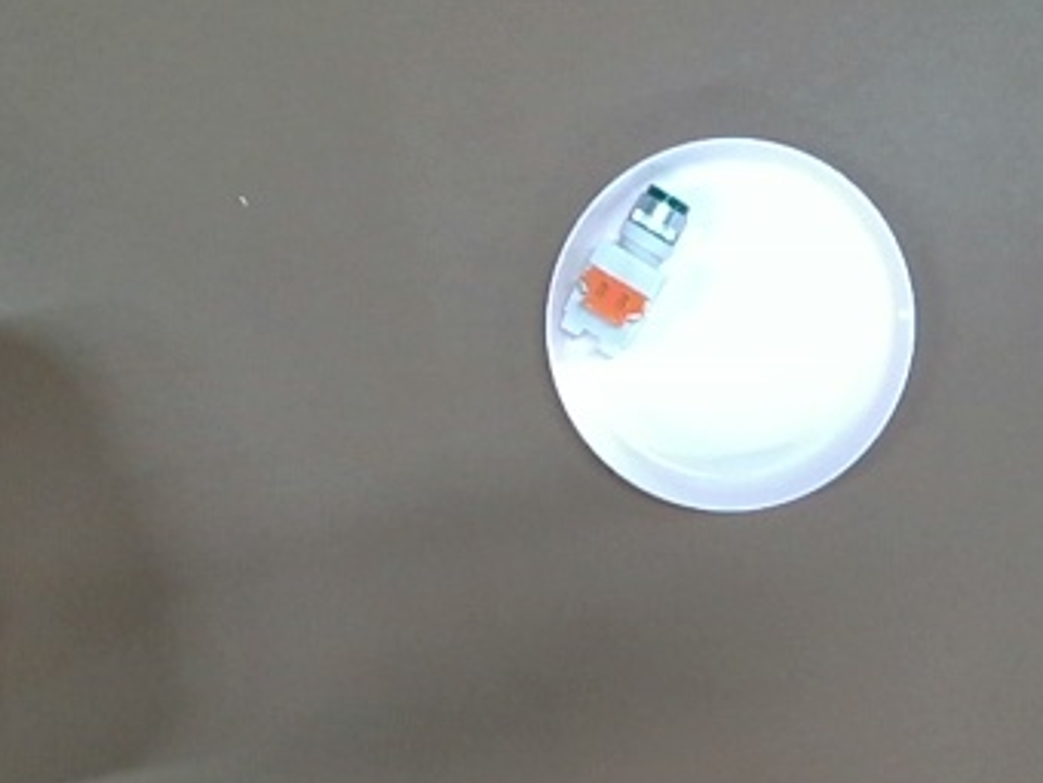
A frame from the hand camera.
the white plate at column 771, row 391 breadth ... 19 cm
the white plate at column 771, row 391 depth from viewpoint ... 62 cm
